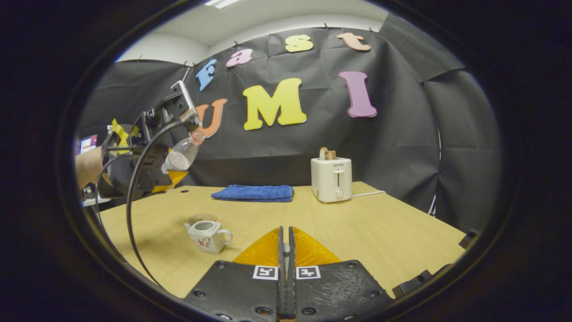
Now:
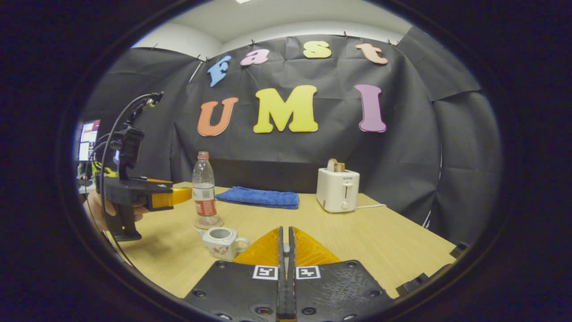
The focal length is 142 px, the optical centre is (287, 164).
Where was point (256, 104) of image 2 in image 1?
[244, 102]
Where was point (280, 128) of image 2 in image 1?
[270, 122]
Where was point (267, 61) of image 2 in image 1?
[251, 60]
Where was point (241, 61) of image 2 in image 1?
[226, 63]
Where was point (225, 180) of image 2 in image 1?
[221, 180]
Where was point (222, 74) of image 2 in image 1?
[210, 77]
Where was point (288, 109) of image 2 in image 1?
[275, 103]
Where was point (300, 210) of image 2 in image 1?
[294, 203]
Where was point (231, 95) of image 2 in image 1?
[220, 97]
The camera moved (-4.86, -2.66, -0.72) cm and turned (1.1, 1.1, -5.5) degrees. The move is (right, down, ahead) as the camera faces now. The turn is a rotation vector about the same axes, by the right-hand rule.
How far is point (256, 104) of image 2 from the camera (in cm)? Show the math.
Match in image 1: (244, 102)
Lens distortion: too large to triangulate
Depth ≈ 78.1 cm
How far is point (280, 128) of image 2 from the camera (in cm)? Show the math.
Match in image 1: (270, 122)
Lens distortion: too large to triangulate
Depth ≈ 74.4 cm
